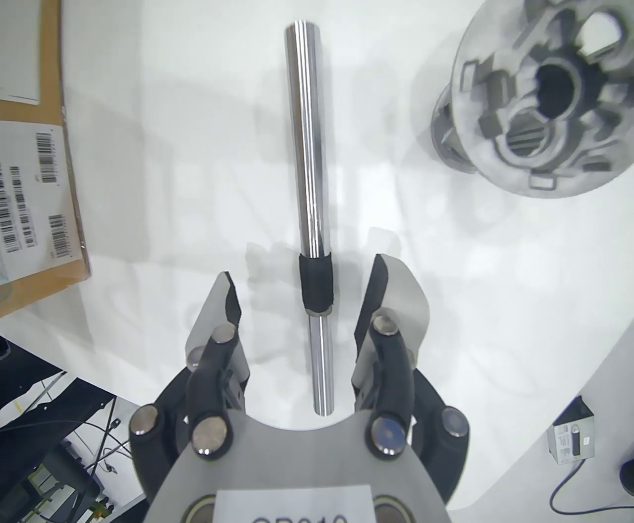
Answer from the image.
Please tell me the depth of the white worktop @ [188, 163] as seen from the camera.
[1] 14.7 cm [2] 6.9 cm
[1]
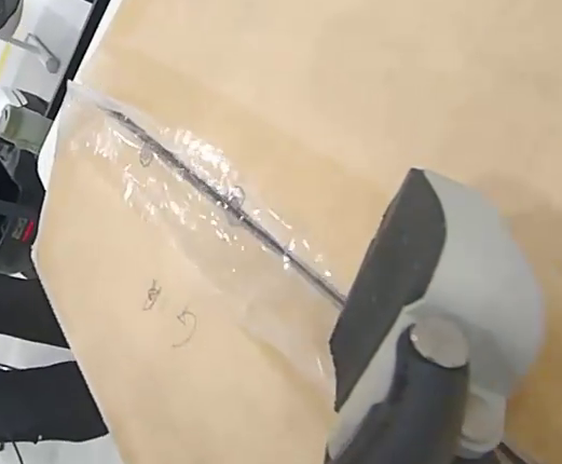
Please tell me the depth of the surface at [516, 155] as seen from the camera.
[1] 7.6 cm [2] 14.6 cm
[2]
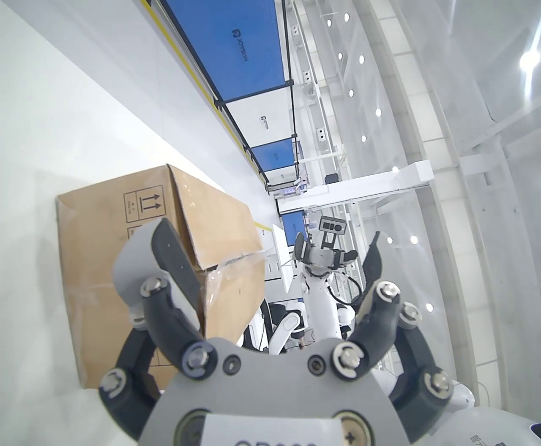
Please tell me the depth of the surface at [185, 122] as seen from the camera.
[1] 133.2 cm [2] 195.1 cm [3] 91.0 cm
[2]
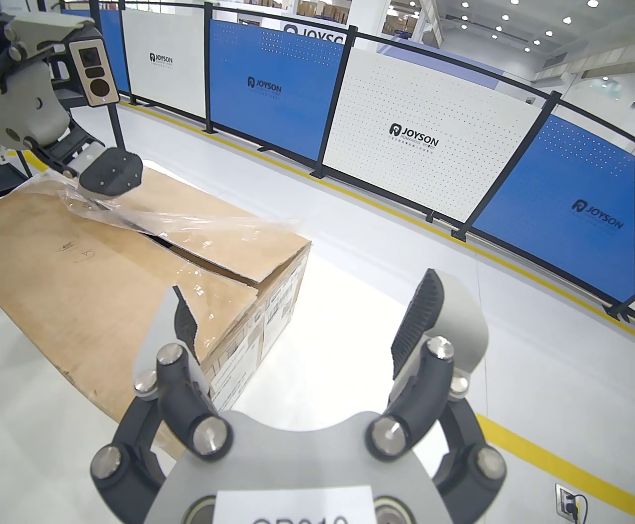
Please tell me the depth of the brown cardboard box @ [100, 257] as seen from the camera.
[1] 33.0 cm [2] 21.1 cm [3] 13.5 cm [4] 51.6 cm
[2]
